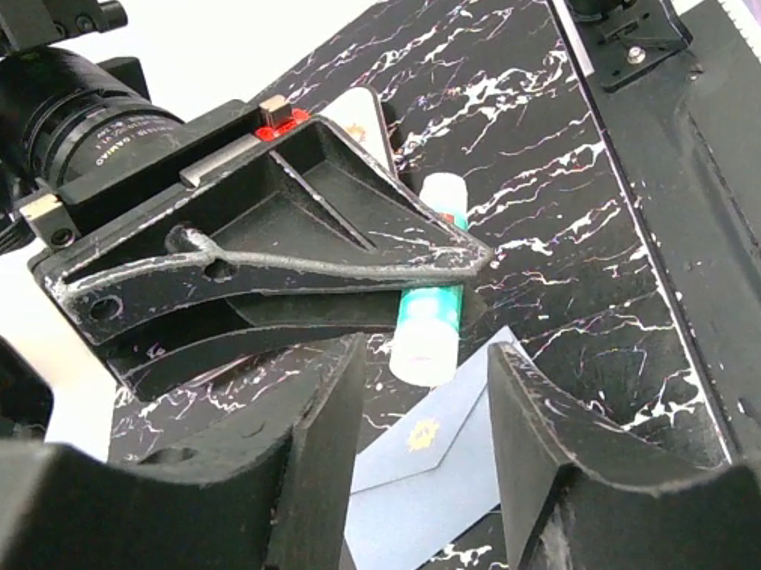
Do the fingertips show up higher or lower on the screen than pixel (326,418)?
The fingertips are higher in the camera image.
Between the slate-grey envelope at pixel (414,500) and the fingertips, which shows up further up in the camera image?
In the camera image, the fingertips appear further up.
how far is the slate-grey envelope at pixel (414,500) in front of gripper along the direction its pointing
Close to 8.6 cm.
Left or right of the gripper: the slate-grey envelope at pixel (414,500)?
Should be left.
